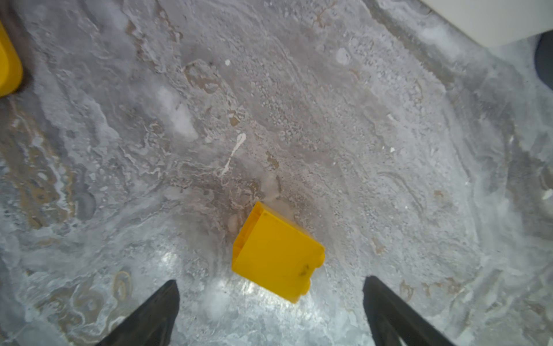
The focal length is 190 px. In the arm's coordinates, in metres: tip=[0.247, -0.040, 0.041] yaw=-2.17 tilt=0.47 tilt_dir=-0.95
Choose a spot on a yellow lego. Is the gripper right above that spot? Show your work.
Yellow lego: pixel (277, 256)
Going straight down, the gripper lands at: (268, 287)
Gap right in the image ≈ 0.005 m
Gap up in the image ≈ 0.014 m
Image right, in the arm's axes = (cos(yaw), sin(yaw)) = (cos(-2.17), sin(-2.17)) = (-0.564, -0.826)
Image up, in the arm's axes = (-sin(yaw), cos(yaw)) = (0.826, -0.564)
Move = gap right × image right + gap up × image up = 0.005 × (-0.564, -0.826) + 0.014 × (0.826, -0.564) = (0.009, -0.012) m
New position = tip + move = (0.247, -0.040) + (0.009, -0.012) = (0.256, -0.052) m
Length of the move = √(0.009² + (-0.012)²) = 0.015 m
Lined up (within 0.02 m)? 0.015 < 0.02, so yes
